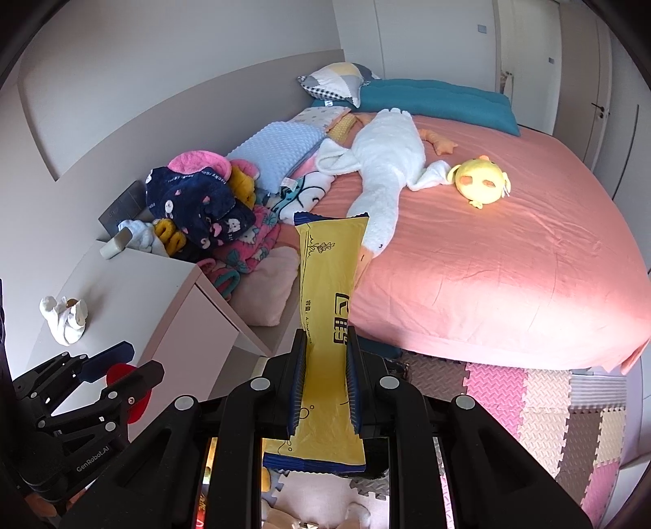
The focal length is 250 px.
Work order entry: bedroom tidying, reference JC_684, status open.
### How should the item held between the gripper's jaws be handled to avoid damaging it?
Grip it gently without crushing it.

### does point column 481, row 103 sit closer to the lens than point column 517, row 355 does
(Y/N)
N

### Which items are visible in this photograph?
A bed, pillows, plush toys, a pile of clothes, a bedside cabinet, a foam floor mat and a yellow packet are visible.

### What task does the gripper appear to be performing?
Holding or moving a packet.

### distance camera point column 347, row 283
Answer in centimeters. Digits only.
13.0

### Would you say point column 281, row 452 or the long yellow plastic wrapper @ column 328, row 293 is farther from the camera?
long yellow plastic wrapper @ column 328, row 293

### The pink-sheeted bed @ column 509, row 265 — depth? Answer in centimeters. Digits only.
54.7

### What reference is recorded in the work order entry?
JC_684

